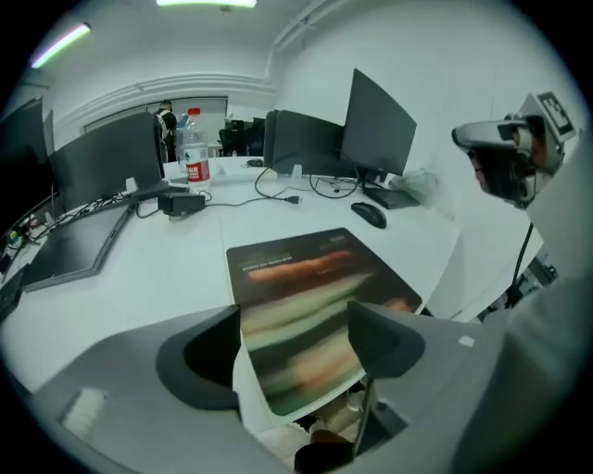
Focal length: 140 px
farther from camera: point (267,362) or point (214,305)?
Point (214,305)
Depth of point (385,302) from the viewer? Roughly is fine.
15 centimeters
How far from point (199,118) is point (267,362)? Roughly is fine.
386 centimeters
Please verify whether the lens is less than 10 centimeters from point (236,293). True or false?
False
How far is point (312,318) from where the picture was taken? Roughly is fine.
13 centimeters
